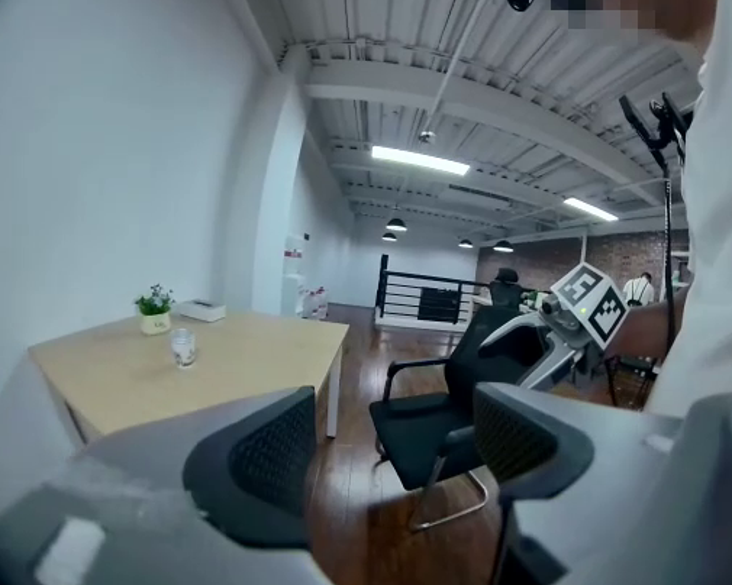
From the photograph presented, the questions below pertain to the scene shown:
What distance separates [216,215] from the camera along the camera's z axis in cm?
128.5

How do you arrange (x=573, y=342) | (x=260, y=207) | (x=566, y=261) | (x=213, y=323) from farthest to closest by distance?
1. (x=566, y=261)
2. (x=260, y=207)
3. (x=213, y=323)
4. (x=573, y=342)

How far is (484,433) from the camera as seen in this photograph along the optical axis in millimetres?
97

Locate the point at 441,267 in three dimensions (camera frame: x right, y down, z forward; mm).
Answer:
(1755, -581, 4886)

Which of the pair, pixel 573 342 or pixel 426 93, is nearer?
pixel 573 342

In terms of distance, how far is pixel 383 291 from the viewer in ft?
14.627

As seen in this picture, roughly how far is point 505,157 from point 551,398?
3.628 m

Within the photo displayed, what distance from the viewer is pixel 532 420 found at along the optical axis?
0.065 meters

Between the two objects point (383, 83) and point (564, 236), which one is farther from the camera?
point (564, 236)

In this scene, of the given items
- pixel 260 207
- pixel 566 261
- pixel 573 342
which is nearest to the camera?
pixel 573 342

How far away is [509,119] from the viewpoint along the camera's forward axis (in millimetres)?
1403

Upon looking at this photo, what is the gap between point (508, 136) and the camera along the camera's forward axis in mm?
2039

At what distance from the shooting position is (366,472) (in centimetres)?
123.7

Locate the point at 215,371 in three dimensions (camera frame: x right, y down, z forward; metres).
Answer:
(-0.426, 0.228, 0.551)

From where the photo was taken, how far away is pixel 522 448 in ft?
0.221

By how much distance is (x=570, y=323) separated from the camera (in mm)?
213

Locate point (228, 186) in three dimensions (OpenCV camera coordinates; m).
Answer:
(-0.983, -0.726, 1.316)

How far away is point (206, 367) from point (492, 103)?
2.661 m

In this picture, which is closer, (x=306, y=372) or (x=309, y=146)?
(x=306, y=372)

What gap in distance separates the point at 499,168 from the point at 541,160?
26.38 inches

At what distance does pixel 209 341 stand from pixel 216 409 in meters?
0.825

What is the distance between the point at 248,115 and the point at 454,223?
4.621 m

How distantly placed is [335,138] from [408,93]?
5.956 feet
